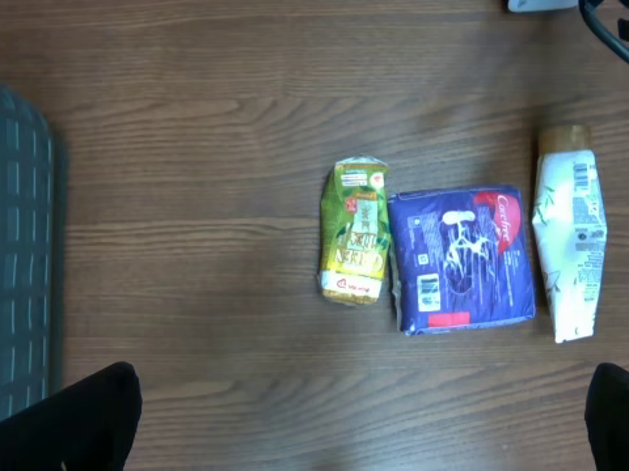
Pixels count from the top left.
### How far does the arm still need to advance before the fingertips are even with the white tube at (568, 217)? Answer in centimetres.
Roughly 30.8 cm.

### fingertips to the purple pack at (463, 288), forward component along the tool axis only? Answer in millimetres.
Around 248 mm forward.

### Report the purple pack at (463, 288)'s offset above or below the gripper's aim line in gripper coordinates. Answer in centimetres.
It's 13.5 cm down in the gripper's frame.

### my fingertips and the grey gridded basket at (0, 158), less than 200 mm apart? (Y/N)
N

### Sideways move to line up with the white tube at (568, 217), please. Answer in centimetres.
Estimate: 20.8 cm to the right.

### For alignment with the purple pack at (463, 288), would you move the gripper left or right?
From what I can see, right.

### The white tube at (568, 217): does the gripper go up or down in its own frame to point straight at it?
You'd move down.

